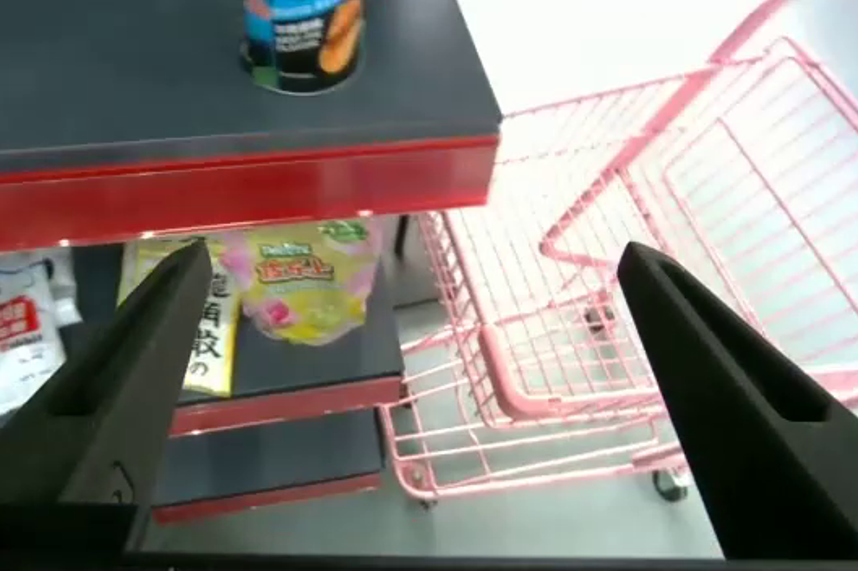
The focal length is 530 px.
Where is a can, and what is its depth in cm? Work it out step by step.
Pixel: (302, 42)
Endpoints: (245, 40), (360, 40)
Apparent size = 360 - 245 = 115 px
Physical size ≈ 5.4 cm
Depth = focal length × physical size / apparent size = 530 × 5.4 / 115 = 24.9 cm
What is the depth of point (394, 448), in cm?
96.9
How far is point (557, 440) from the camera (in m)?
1.138
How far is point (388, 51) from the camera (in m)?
0.287
